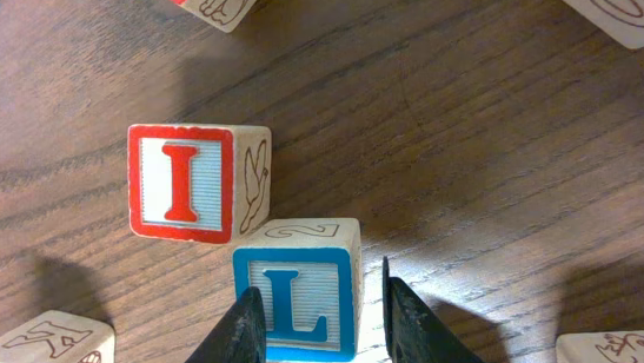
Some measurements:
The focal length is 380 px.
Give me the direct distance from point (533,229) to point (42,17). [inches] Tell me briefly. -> 6.9 inches or so.
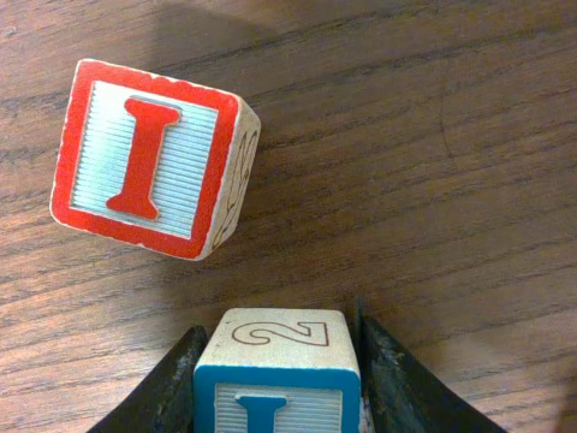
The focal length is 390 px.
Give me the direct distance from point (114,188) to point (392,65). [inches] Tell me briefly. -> 2.6 inches or so.
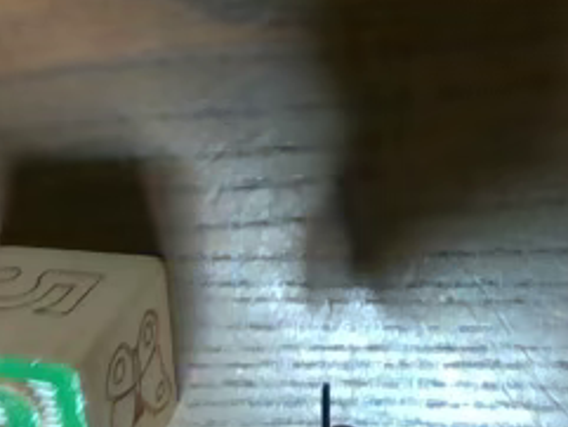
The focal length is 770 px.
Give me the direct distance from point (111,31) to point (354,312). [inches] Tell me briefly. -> 2.1 inches or so.
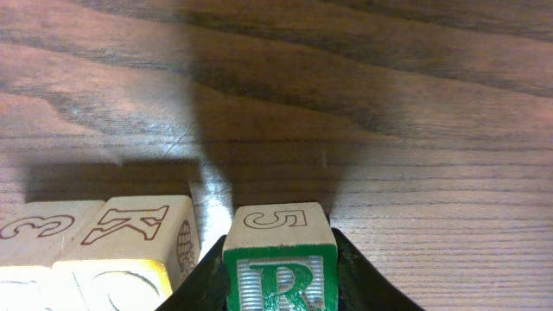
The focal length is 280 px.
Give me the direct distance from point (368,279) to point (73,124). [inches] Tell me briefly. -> 3.8 inches or so.
